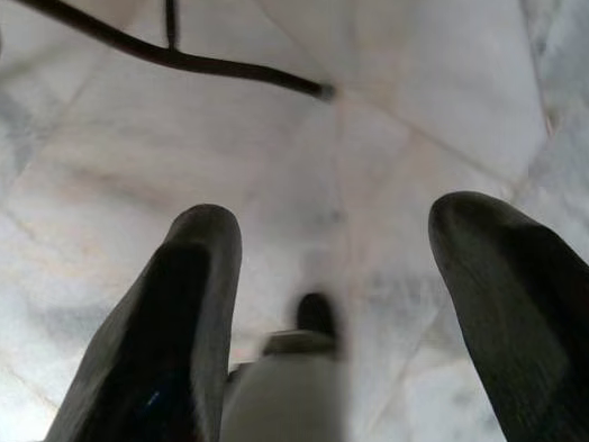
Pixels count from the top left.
What is the distance between the spot at column 468, row 416 and the spot at column 270, row 169, measured point to point? [inches]
About 17.1 inches, straight-line.
Which is closer to where the photo was taken from, the spot at column 468, row 416 or the spot at column 473, row 203?
The spot at column 473, row 203 is closer.
How far off is the spot at column 270, row 169 from whoever took this picture? [inches]
About 26.0 inches from the camera.
Find the depth of the spot at column 571, row 16. [inches]
Depth: 26.5 inches.
Please tell me the depth of the spot at column 266, row 305 as seen from the camera. [inches]
Estimated at 25.5 inches.
